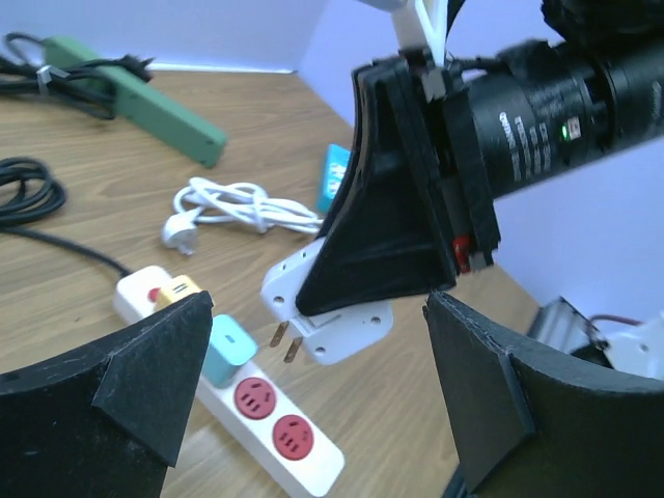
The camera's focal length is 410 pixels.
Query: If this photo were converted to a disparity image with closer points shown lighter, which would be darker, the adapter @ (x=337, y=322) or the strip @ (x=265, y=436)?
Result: the strip
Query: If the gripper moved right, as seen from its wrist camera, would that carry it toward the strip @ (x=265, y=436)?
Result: no
